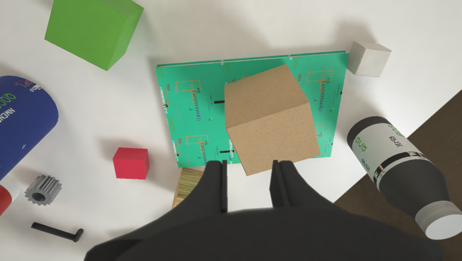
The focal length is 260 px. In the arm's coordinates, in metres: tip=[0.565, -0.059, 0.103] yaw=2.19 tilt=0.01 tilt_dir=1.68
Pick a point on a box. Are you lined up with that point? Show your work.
Box: pixel (269, 120)
Going straight down, the gripper lands at: (233, 50)
Gap right in the image ≈ 0.023 m
Gap up in the image ≈ -0.023 m
Image right, in the arm's axes = (cos(yaw), sin(yaw)) = (cos(2.19), sin(2.19)) = (-0.580, 0.814)
Image up, in the arm's axes = (-sin(yaw), cos(yaw)) = (-0.814, -0.580)
Move = gap right × image right + gap up × image up = 0.023 × (-0.580, 0.814) + (-0.023) × (-0.814, -0.580) = (0.005, 0.032) m
Goal = tip + move = (0.565, -0.059) + (0.005, 0.032) = (0.570, -0.027) m
Distance to move = √(0.005² + 0.032²) = 0.032 m
Lined up (within 0.02 m)? 0.032 ≥ 0.02, so no
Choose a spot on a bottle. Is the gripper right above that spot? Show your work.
Bottle: pixel (405, 176)
Going straight down, the gripper lands at: (233, 50)
Gap right in the image ≈ 0.142 m
Gap up in the image ≈ -0.078 m
Image right, in the arm's axes = (cos(yaw), sin(yaw)) = (cos(2.19), sin(2.19)) = (-0.580, 0.814)
Image up, in the arm's axes = (-sin(yaw), cos(yaw)) = (-0.814, -0.580)
Move = gap right × image right + gap up × image up = 0.142 × (-0.580, 0.814) + (-0.078) × (-0.814, -0.580) = (-0.019, 0.161) m
Goal = tip + move = (0.565, -0.059) + (-0.019, 0.161) = (0.546, 0.102) m
Distance to move = √((-0.019)² + 0.161²) = 0.162 m
Lined up (within 0.02 m)? 0.162 ≥ 0.02, so no
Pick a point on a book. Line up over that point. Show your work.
Book: pixel (205, 100)
Going straight down, the gripper lands at: (233, 50)
Gap right in the image ≈ -0.028 m
Gap up in the image ≈ -0.046 m
Image right, in the arm's axes = (cos(yaw), sin(yaw)) = (cos(2.19), sin(2.19)) = (-0.580, 0.814)
Image up, in the arm's axes = (-sin(yaw), cos(yaw)) = (-0.814, -0.580)
Move = gap right × image right + gap up × image up = -0.028 × (-0.580, 0.814) + (-0.046) × (-0.814, -0.580) = (0.054, 0.004) m
Goal = tip + move = (0.565, -0.059) + (0.054, 0.004) = (0.619, -0.055) m
Distance to move = √(0.054² + 0.004²) = 0.054 m
Lined up before the move (within 0.02 m)? 0.054 ≥ 0.02, so no
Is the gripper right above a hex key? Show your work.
Hex key: pixel (58, 231)
Going straight down, the gripper lands at: (233, 50)
Gap right in the image ≈ -0.246 m
Gap up in the image ≈ -0.258 m
Image right, in the arm's axes = (cos(yaw), sin(yaw)) = (cos(2.19), sin(2.19)) = (-0.580, 0.814)
Image up, in the arm's axes = (-sin(yaw), cos(yaw)) = (-0.814, -0.580)
Move = gap right × image right + gap up × image up = -0.246 × (-0.580, 0.814) + (-0.258) × (-0.814, -0.580) = (0.353, -0.051) m
Goal = tip + move = (0.565, -0.059) + (0.353, -0.051) = (0.918, -0.110) m
Distance to move = √(0.353² + (-0.051)²) = 0.357 m
Lined up (within 0.02 m)? 0.357 ≥ 0.02, so no
